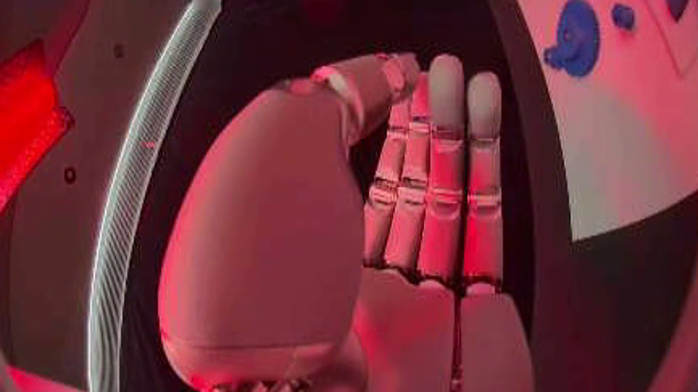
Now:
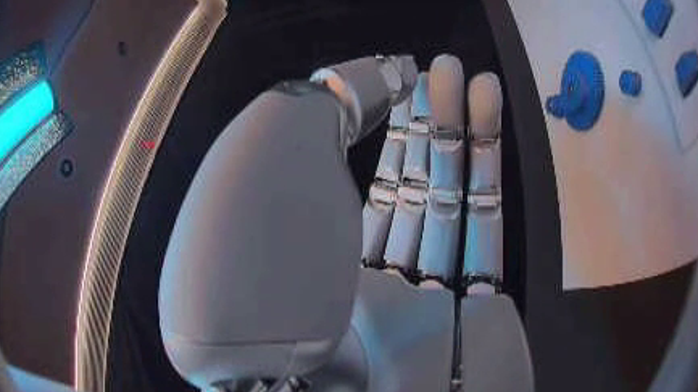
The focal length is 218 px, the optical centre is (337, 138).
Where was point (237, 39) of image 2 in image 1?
[234, 32]
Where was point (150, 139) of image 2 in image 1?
[152, 138]
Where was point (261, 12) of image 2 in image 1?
[256, 2]
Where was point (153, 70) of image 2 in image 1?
[151, 70]
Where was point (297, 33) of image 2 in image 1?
[293, 20]
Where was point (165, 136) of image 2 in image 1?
[166, 134]
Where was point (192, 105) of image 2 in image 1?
[192, 101]
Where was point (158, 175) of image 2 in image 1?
[161, 173]
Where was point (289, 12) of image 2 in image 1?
[284, 0]
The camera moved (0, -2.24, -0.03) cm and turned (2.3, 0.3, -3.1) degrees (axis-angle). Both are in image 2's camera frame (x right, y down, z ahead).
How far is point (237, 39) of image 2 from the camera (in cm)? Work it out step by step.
Match in image 1: (234, 32)
Lens distortion: too large to triangulate
Depth ≈ 133.3 cm
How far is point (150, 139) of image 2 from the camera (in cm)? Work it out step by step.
Match in image 1: (152, 138)
Lens distortion: too large to triangulate
Depth ≈ 116.7 cm
